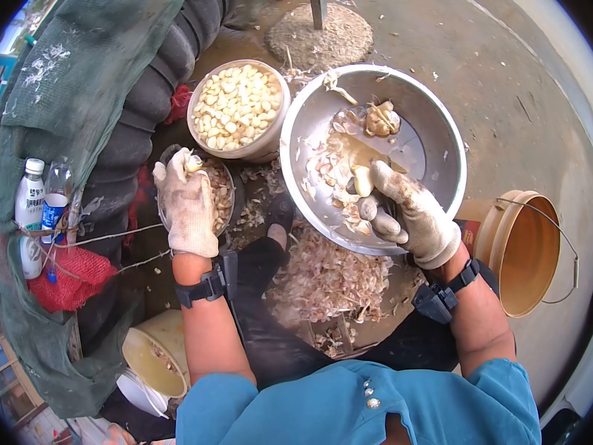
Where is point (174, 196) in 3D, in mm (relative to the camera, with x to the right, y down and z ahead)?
(-140, -30, 233)

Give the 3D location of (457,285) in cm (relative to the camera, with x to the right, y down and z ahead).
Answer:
(20.1, 7.7, 22.3)

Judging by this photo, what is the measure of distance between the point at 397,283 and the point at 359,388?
56.4 centimetres

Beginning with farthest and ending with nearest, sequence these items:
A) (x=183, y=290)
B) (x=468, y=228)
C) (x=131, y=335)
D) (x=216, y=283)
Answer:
(x=131, y=335), (x=468, y=228), (x=216, y=283), (x=183, y=290)

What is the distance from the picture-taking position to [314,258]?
2.137ft

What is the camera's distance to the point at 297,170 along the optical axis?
360 mm

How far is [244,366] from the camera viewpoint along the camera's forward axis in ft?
0.96

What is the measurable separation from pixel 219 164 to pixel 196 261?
1.668 feet

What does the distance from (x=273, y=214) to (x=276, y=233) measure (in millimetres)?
64

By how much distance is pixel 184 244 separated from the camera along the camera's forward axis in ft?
0.74

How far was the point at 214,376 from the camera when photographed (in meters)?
0.24

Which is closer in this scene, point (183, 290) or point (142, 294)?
point (183, 290)

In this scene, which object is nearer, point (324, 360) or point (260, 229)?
point (324, 360)

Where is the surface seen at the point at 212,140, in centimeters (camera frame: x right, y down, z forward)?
(-20.6, -20.0, 50.5)

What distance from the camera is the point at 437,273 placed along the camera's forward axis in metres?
0.25

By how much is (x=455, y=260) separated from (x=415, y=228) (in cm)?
7.3

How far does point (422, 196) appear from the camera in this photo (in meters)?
0.21

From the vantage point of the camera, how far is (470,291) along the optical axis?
0.704ft

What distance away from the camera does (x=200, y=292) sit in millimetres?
240

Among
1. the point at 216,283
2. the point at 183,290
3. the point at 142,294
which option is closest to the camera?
the point at 183,290

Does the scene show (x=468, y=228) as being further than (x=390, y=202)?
Yes

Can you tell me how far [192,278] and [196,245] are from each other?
1.59 inches

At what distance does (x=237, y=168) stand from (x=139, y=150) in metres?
0.34
